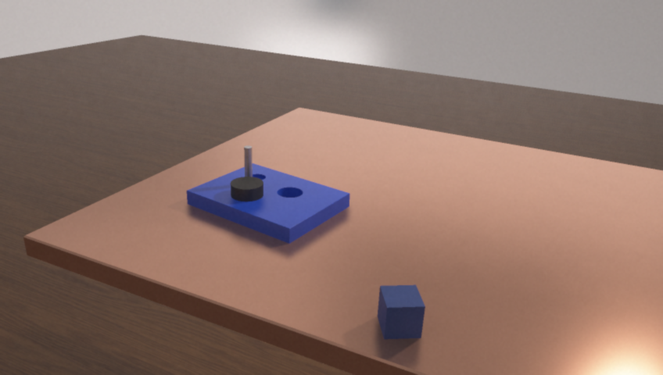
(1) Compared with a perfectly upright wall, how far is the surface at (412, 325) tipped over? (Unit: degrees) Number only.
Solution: 0
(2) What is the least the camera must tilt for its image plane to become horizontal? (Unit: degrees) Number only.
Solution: 67
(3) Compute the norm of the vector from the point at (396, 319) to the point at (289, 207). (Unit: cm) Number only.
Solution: 26.8
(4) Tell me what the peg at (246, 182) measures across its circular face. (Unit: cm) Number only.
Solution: 4.5
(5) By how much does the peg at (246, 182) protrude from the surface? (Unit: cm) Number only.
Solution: 1.8
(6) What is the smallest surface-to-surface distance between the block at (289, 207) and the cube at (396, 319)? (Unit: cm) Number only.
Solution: 17.6
